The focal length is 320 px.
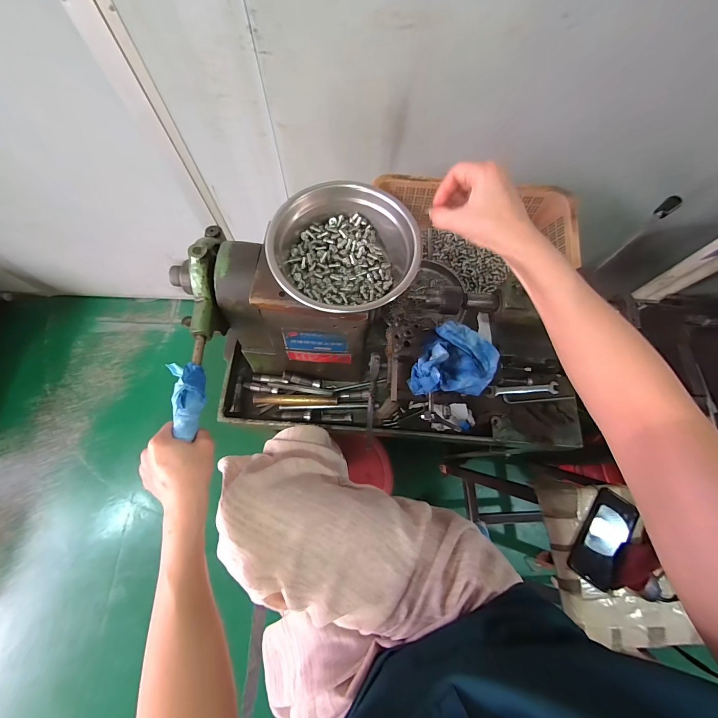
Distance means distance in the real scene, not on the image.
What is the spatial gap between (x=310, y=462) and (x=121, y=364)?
4.294ft

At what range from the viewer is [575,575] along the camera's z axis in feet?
1.82

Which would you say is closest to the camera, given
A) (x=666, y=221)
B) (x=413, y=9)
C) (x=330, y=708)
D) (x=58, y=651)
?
(x=330, y=708)

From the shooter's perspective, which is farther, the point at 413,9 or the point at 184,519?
the point at 413,9

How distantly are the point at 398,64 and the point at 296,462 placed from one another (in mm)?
713

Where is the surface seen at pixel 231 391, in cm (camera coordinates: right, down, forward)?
(-25.2, 6.4, 62.7)

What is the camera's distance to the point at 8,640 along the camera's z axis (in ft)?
3.64

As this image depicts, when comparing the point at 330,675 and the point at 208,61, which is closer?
the point at 330,675

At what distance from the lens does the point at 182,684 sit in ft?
0.87

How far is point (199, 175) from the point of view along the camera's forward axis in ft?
2.63

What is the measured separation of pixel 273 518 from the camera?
14.36 inches

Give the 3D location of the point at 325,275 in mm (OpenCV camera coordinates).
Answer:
(-41, -103, 393)

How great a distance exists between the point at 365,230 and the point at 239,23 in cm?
43.5

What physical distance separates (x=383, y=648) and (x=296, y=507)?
19.6cm

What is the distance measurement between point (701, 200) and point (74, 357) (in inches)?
88.53

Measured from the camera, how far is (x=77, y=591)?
3.612ft

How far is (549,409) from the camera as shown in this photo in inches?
23.28

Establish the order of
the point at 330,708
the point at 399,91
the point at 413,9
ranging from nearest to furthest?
the point at 330,708
the point at 413,9
the point at 399,91

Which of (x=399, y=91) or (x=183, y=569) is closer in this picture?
(x=183, y=569)

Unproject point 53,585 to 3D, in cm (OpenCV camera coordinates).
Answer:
(-109.3, 81.2, 113.7)

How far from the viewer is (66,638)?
3.519ft

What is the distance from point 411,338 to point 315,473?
9.25 inches

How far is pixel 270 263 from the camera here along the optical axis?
34.8cm
